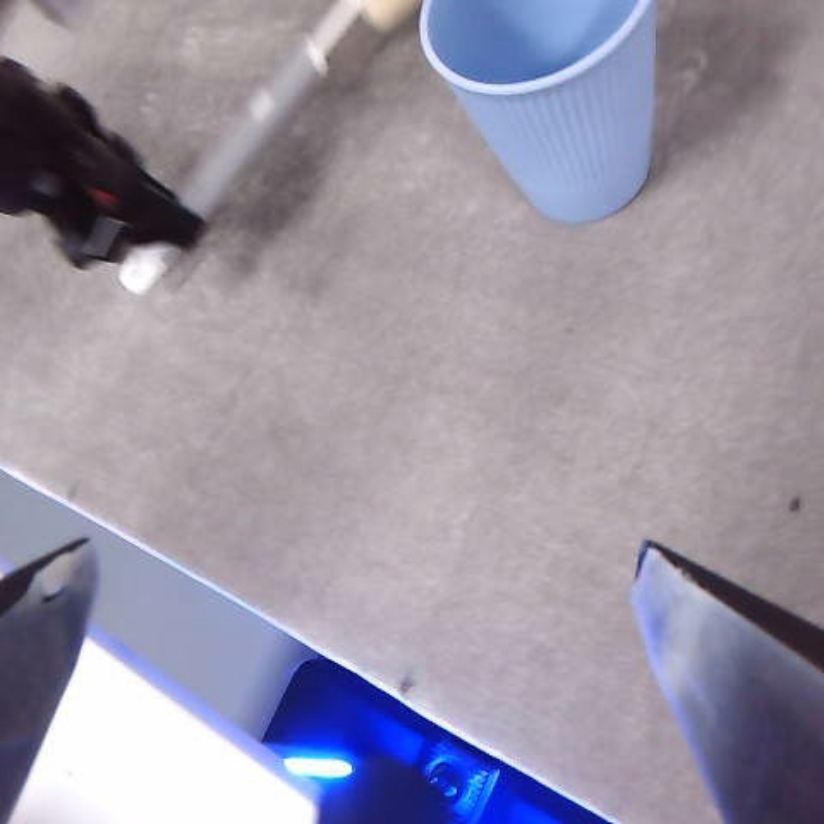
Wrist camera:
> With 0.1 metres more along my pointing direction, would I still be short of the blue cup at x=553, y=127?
Yes.
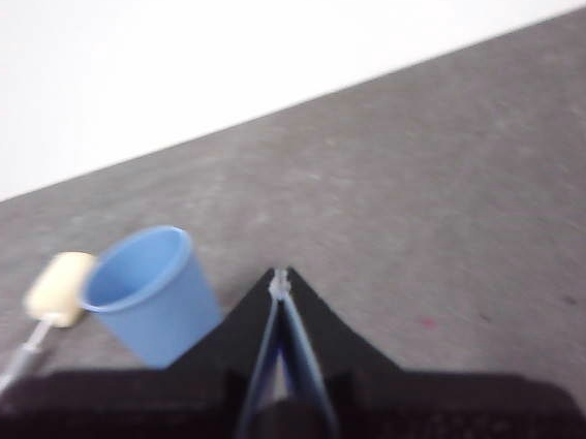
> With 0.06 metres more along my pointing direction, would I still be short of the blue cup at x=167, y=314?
Yes.
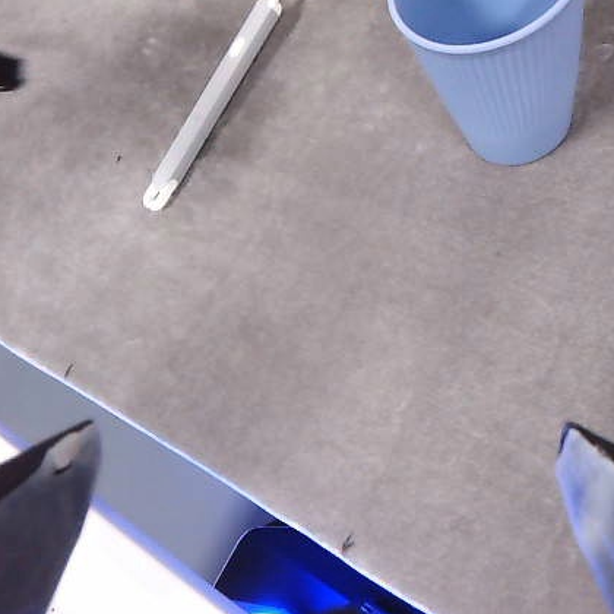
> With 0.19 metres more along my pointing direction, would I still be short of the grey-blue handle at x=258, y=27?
Yes.
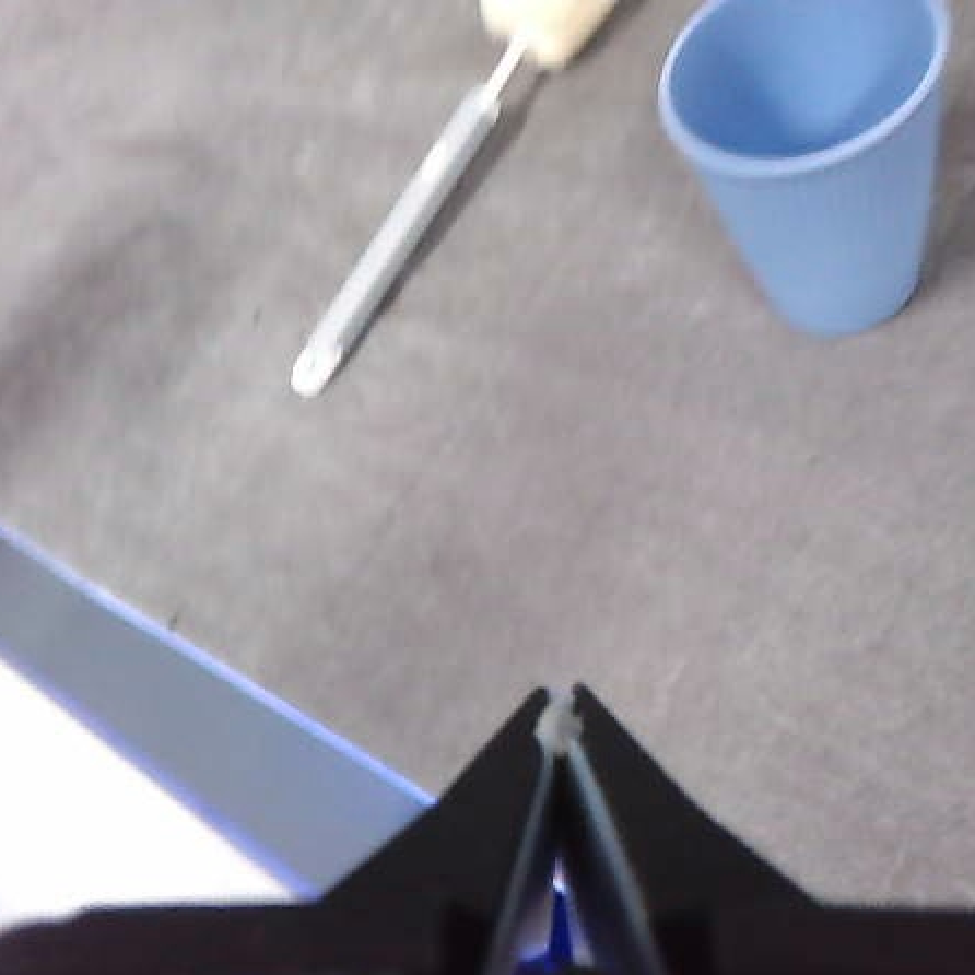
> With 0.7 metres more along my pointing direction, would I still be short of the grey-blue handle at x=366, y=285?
No.
